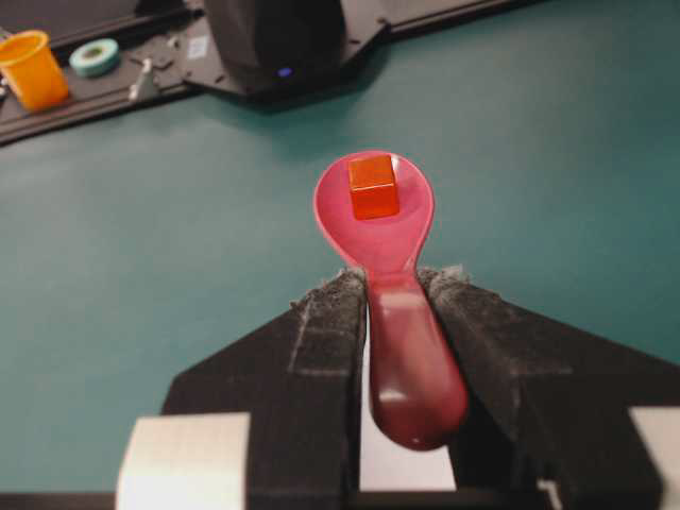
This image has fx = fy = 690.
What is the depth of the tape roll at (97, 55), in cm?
70.4
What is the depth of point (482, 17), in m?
0.629
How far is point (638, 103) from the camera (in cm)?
50.6
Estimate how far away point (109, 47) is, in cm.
72.4
